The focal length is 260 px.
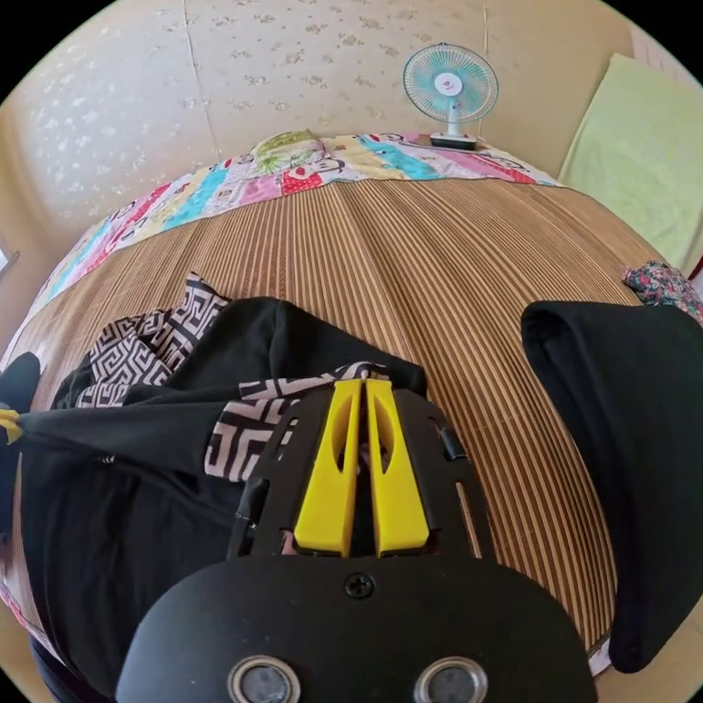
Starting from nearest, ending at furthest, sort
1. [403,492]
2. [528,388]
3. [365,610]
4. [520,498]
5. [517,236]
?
[365,610]
[403,492]
[520,498]
[528,388]
[517,236]

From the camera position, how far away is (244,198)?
540 mm

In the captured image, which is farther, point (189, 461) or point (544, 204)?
point (544, 204)

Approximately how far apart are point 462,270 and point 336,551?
30.9 cm

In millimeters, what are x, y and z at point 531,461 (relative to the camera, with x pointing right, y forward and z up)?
(134, 149, -77)

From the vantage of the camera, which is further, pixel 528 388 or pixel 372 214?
pixel 372 214

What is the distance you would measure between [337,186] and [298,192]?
0.279ft

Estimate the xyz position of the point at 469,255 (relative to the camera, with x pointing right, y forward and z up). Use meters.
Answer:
(0.153, 0.308, 0.131)

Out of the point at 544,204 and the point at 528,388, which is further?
the point at 544,204

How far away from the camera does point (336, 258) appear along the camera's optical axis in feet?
1.028

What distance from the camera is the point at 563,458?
0.479 feet

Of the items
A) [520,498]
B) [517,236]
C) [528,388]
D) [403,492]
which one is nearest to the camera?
[403,492]

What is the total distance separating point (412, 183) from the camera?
0.492 metres

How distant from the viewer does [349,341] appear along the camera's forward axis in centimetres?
21.7

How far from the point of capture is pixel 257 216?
44.0 centimetres

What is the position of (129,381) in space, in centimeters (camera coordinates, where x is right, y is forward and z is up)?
(-23.8, 21.4, -2.2)

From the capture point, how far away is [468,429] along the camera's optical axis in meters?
0.172

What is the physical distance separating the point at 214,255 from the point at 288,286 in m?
0.185

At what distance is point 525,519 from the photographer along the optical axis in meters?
0.124

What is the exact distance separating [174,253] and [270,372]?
1.273 feet

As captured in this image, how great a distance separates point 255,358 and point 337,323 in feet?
0.269

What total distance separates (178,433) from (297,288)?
0.633ft

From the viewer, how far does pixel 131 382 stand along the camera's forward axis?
212 millimetres
